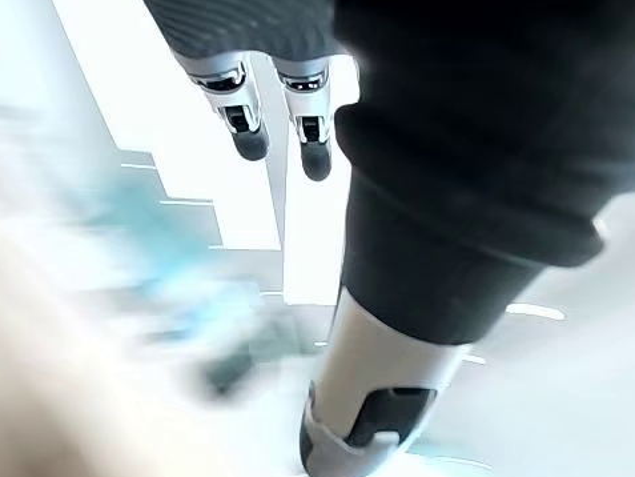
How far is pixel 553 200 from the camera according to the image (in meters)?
0.052

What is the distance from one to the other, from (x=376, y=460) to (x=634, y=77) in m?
0.079

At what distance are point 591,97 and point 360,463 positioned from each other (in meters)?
0.077

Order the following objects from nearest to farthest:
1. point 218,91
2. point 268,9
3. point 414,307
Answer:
1. point 414,307
2. point 268,9
3. point 218,91

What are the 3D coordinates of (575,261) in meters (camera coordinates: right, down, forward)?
(0.037, 0.003, 0.057)

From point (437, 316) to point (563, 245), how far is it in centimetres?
2.0

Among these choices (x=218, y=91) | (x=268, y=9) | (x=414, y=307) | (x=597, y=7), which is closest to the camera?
(x=597, y=7)

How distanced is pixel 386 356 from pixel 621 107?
0.155ft

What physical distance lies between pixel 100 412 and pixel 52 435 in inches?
1.02

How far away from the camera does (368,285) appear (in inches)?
2.62

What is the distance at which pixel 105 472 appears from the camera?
242 mm

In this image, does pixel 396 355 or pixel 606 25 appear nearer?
pixel 606 25

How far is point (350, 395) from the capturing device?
2.97 inches

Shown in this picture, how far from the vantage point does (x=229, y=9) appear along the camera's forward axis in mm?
86

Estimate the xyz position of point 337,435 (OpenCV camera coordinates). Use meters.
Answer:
(0.004, 0.039, 0.080)

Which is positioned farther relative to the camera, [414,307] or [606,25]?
[414,307]

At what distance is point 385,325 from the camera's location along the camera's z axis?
0.067 meters

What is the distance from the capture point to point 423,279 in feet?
0.204

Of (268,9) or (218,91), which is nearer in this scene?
(268,9)

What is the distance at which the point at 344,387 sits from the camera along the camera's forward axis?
0.247 feet

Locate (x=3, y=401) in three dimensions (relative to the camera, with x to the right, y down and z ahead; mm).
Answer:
(-183, 96, 248)

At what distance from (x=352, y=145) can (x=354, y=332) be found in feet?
0.101

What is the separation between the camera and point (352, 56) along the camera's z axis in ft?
0.205
